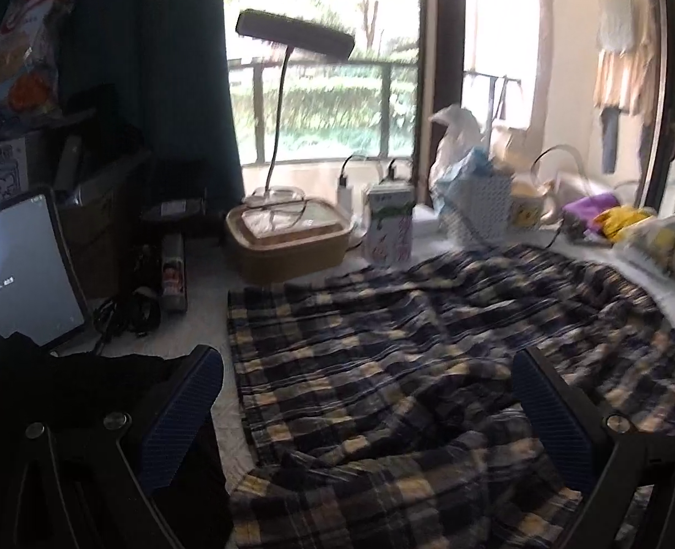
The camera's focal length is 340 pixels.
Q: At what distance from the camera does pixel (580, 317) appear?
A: 328 millimetres.
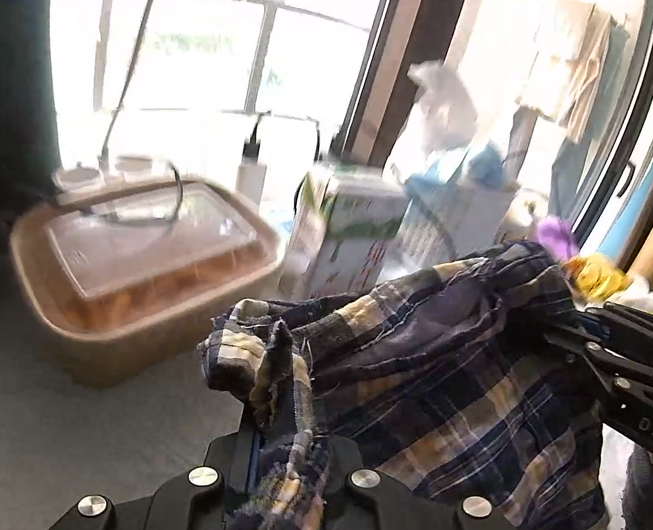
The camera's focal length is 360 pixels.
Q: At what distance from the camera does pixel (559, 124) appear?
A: 1383 millimetres.
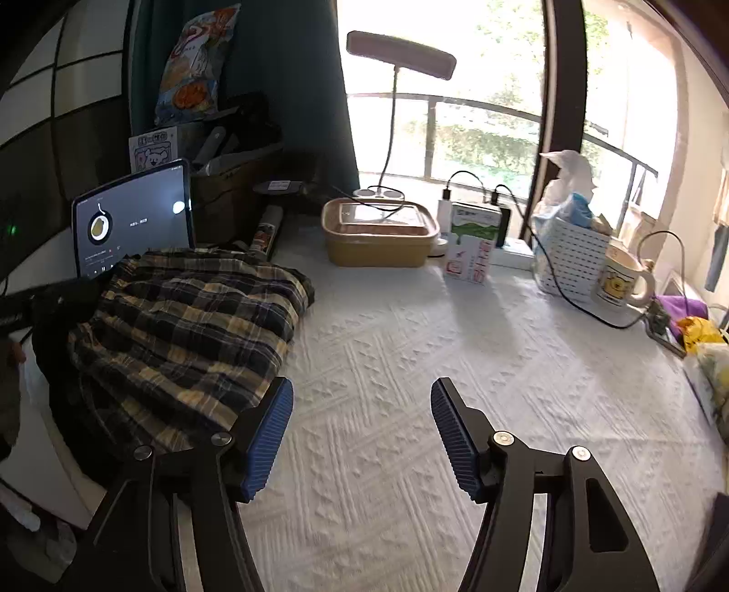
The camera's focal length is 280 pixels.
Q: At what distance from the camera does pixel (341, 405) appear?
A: 222 millimetres.
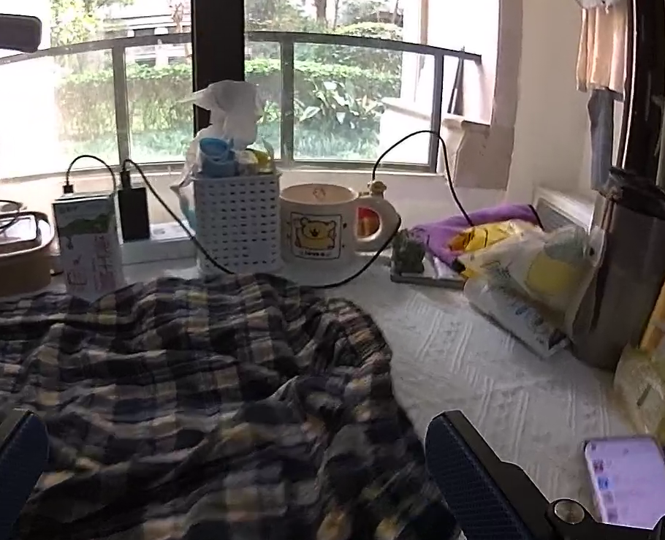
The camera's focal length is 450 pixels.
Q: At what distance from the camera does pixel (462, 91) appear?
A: 2097 millimetres.
